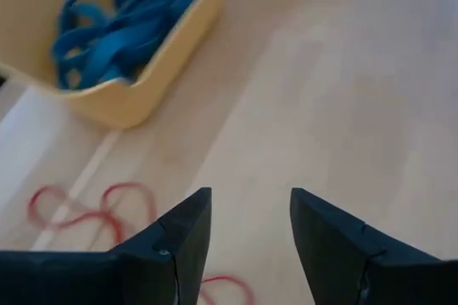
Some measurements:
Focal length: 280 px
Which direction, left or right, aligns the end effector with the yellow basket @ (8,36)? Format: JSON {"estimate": "left"}
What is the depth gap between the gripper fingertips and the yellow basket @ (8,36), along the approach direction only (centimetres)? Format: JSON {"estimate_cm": 14.5}
